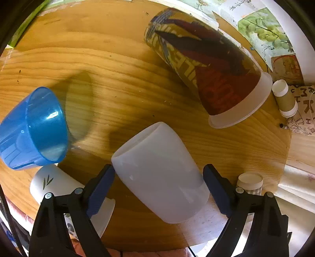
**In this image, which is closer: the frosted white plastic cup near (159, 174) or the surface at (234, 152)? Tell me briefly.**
The frosted white plastic cup near (159, 174) sits closer.

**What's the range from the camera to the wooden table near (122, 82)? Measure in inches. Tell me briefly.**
It's about 4.6 in away.

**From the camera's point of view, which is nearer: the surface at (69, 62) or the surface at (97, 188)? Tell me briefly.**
It looks like the surface at (97, 188) is nearer.

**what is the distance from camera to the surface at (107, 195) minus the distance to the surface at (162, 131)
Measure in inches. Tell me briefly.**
Approximately 1.6 in.

